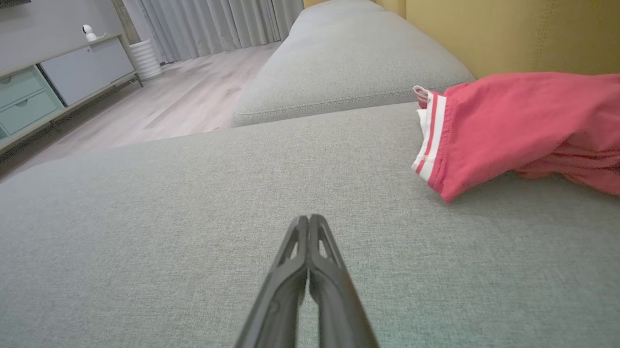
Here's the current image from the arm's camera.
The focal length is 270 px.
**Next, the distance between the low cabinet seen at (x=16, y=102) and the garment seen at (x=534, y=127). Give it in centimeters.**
They're about 251.7 centimetres apart.

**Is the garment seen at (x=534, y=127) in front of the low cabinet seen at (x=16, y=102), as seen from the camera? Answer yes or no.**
Yes.

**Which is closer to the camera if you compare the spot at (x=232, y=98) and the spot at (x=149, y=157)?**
The spot at (x=149, y=157) is closest.

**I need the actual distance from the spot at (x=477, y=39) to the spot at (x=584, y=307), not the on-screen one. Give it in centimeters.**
It's about 66.2 centimetres.

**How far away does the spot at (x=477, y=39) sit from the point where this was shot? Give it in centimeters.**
Roughly 64.0 centimetres from the viewpoint.

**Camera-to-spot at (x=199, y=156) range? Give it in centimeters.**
That's 36.1 centimetres.

